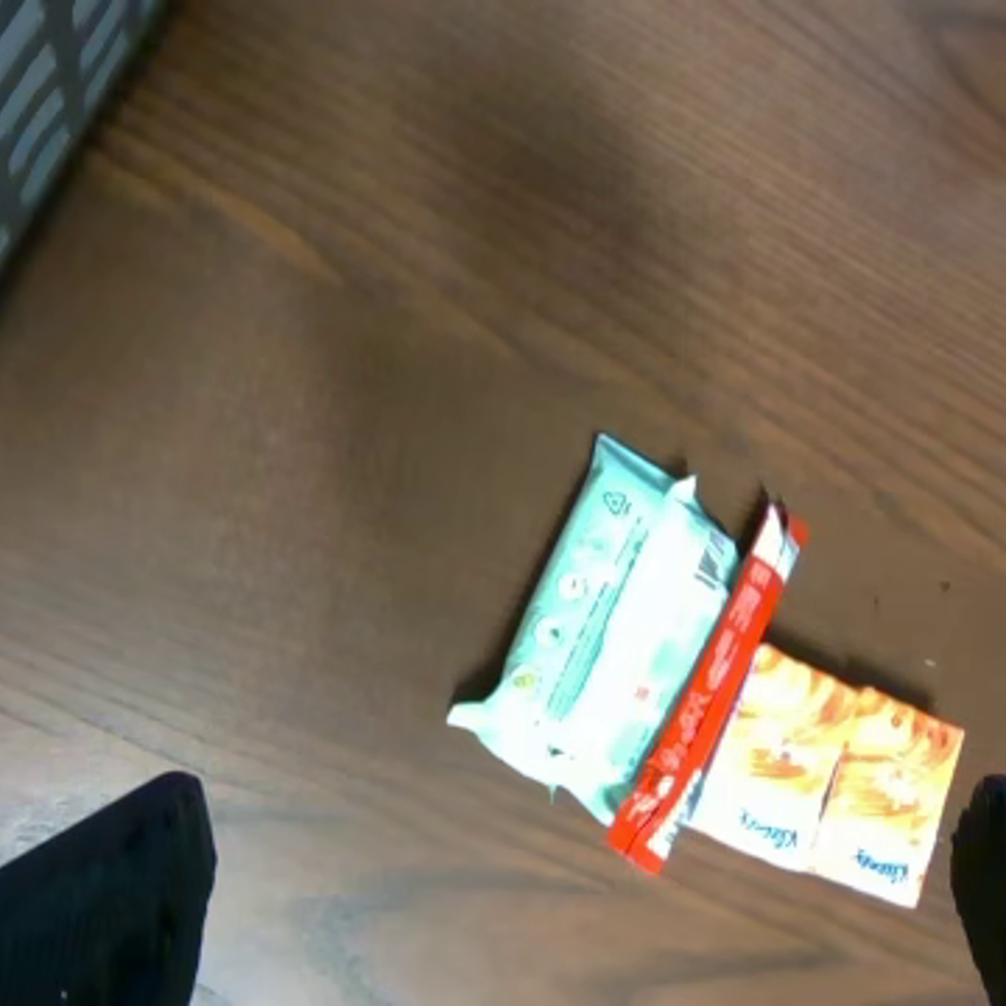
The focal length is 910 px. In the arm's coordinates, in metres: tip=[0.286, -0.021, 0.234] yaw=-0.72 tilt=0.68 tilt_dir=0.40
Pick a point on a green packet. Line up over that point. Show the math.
Green packet: pixel (635, 585)
Going straight down, the gripper lands at: (344, 689)
Offset right in the image ~ 0.102 m
Offset up in the image ~ 0.039 m
Image right, in the arm's axes = (cos(yaw), sin(yaw)) = (cos(-0.72), sin(-0.72)) = (0.752, -0.659)
Image up, in the arm's axes = (-sin(yaw), cos(yaw)) = (0.659, 0.752)
Move = offset right * image right + offset up * image up = 0.102 * (0.752, -0.659) + 0.039 * (0.659, 0.752) = (0.102, -0.038) m
Target = tip + move = (0.286, -0.021) + (0.102, -0.038) = (0.388, -0.059) m
Distance to move = sqrt(0.102**2 + (-0.038)**2) = 0.109 m
Lined up to begin with (within 0.02 m)? 0.109 >= 0.02, so no
